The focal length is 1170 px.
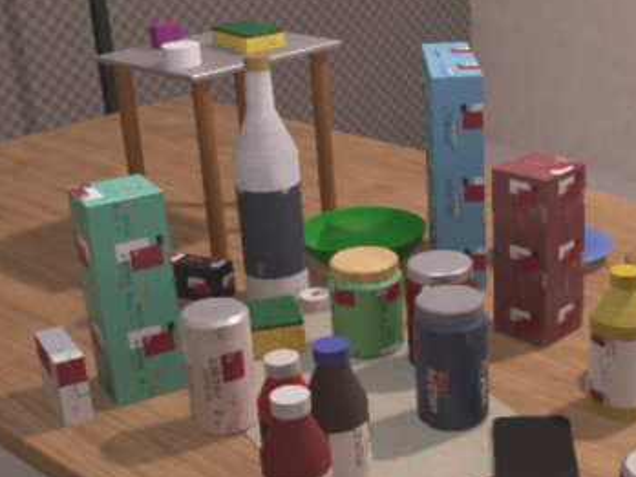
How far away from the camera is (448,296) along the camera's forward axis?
1108mm

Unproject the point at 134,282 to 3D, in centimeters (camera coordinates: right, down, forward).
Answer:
(-18.1, 4.4, 119.6)

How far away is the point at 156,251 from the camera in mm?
1197

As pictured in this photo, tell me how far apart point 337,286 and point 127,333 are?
22.3 centimetres

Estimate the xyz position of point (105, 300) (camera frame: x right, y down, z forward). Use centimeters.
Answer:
(-20.9, 6.2, 118.8)

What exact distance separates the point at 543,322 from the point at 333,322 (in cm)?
23.0

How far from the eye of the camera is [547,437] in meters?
1.083

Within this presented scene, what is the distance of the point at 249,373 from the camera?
1.145 m

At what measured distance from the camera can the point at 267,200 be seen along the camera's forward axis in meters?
1.376

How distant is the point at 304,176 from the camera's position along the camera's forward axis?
75.46 inches

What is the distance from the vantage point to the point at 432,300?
1.103 m

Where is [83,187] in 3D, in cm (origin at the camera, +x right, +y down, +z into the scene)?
(-23.2, -5.0, 120.8)

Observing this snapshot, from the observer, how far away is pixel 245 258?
4.666 ft

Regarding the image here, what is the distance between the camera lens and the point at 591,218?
1647 millimetres
